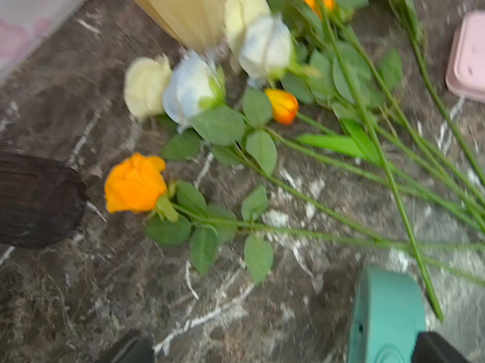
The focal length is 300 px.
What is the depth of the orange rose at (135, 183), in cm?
32.1
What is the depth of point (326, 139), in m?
0.35
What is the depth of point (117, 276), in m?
0.36
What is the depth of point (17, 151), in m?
0.41
